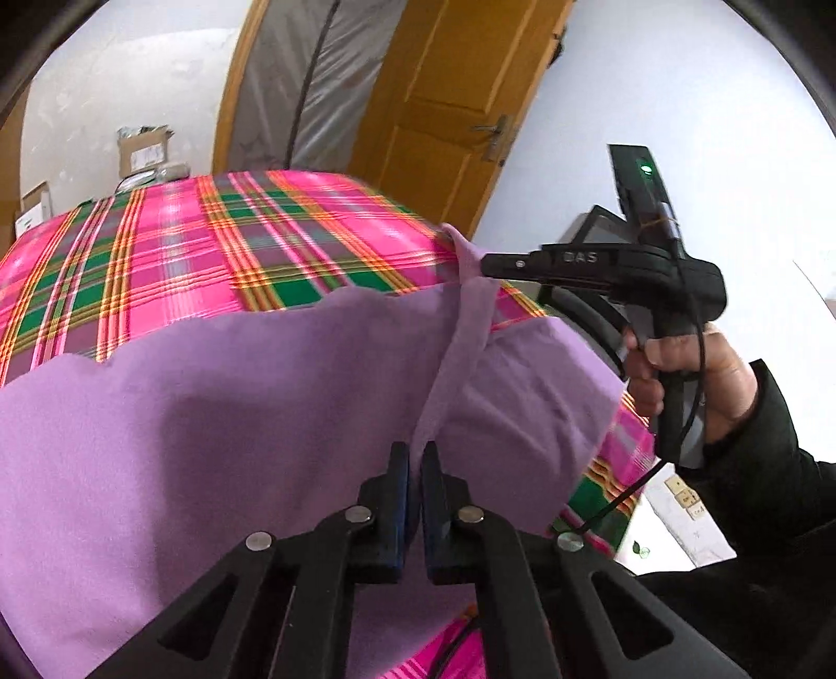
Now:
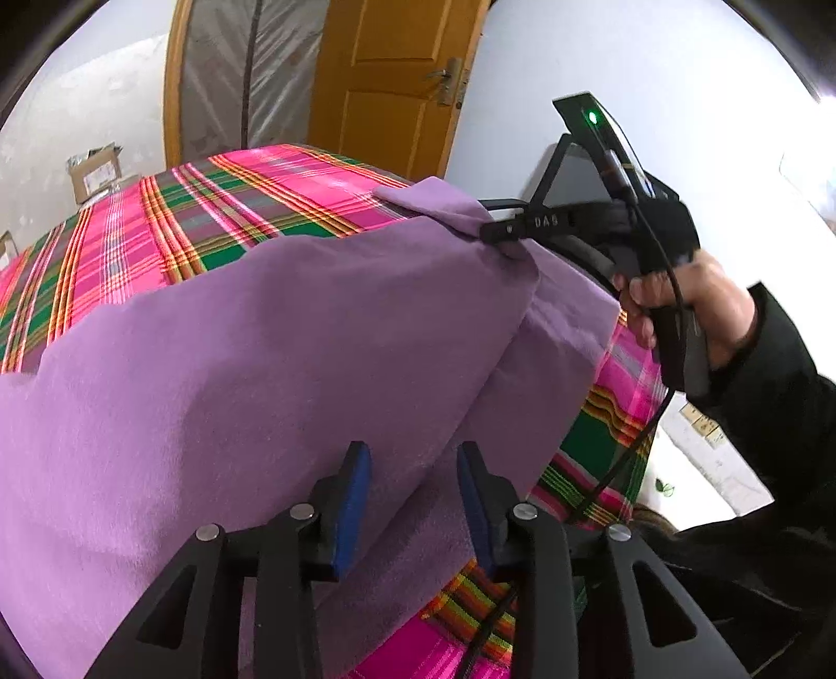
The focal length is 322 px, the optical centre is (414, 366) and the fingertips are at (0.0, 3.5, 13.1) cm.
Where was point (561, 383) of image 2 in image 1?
[572, 452]
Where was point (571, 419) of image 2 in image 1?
[577, 481]
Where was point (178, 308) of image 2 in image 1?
[263, 339]
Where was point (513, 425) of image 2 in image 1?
[535, 482]
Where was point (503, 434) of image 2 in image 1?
[527, 488]
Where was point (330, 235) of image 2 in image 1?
[390, 289]
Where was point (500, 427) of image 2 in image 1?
[525, 482]
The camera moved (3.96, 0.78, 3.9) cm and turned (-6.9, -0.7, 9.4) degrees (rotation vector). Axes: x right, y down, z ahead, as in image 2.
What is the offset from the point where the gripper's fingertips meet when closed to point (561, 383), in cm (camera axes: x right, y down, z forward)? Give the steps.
In image 1: (572, 452)
Lens distortion: too large to triangulate
Depth by eye ≈ 17.9 cm
Right of the camera ≈ 8.8 cm
Down from the camera ≈ 1.0 cm
From the fingertips = (right, down, depth) - fingertips = (8.8, 1.0, 17.9) - (0.0, 3.5, 13.1) = (8.8, -2.5, 4.8) cm
Between the fingers? no
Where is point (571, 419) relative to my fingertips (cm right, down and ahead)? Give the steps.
In image 1: (577, 481)
Lens distortion: too large to triangulate
Depth by eye ≈ 16.1 cm
Right of the camera ≈ 8.6 cm
Down from the camera ≈ 3.0 cm
From the fingertips = (right, down, depth) - fingertips = (8.6, 3.0, 16.1) - (0.0, 3.5, 13.1) = (8.6, -0.5, 3.0) cm
Between the fingers? no
